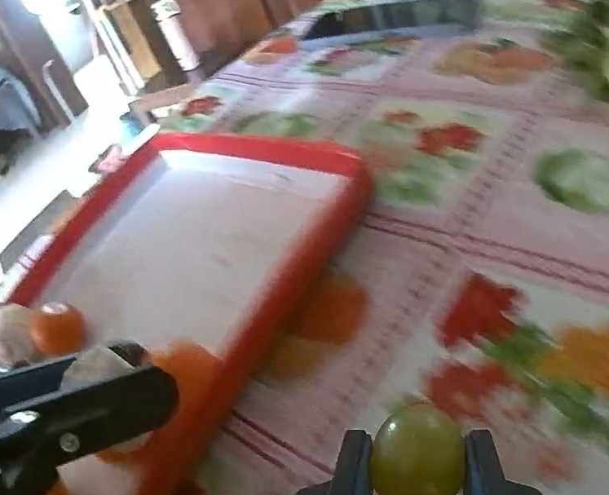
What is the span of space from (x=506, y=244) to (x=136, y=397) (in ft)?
0.554

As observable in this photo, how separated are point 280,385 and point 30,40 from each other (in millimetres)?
3894

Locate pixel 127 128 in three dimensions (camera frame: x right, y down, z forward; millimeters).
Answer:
(-690, -464, 1816)

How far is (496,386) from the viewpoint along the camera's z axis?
0.171m

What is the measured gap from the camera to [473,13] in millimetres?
397

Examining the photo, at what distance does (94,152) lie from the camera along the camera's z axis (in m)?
2.704

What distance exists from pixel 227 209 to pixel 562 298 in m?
0.204

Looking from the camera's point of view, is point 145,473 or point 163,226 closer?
point 145,473

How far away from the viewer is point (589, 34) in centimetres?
27.8

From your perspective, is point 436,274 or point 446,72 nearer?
point 436,274

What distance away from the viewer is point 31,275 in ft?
1.035

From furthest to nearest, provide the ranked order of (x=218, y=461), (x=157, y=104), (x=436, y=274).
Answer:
1. (x=157, y=104)
2. (x=436, y=274)
3. (x=218, y=461)

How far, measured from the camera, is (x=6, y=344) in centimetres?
26.9

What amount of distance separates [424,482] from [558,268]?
134 mm

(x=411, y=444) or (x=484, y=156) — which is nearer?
(x=411, y=444)

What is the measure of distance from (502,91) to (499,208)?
0.119 m

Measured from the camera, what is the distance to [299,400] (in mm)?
201

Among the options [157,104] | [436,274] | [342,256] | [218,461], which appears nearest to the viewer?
[218,461]

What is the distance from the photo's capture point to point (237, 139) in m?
0.315

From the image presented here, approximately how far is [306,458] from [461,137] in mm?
202

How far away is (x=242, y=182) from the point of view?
327 millimetres

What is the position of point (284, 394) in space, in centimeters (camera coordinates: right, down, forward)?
(-1.0, 6.1, 20.6)

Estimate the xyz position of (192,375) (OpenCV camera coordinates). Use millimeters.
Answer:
(-46, 50, 194)
